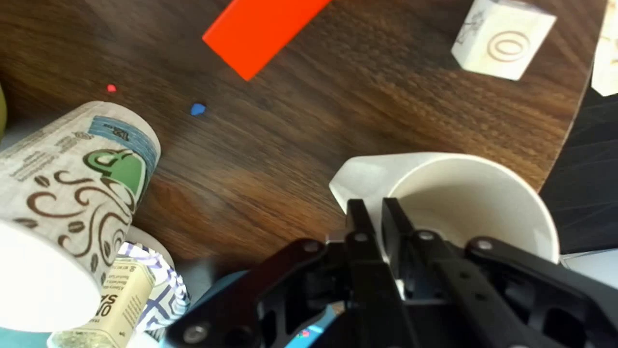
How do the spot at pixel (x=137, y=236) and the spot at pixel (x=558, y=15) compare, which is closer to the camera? spot at pixel (x=558, y=15)
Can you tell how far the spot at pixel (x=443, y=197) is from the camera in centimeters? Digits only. 22.4
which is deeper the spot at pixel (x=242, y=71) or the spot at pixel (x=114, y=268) spot at pixel (x=114, y=268)
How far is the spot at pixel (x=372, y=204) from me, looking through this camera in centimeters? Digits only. 17.5
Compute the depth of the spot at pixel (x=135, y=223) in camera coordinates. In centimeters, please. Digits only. 29.5
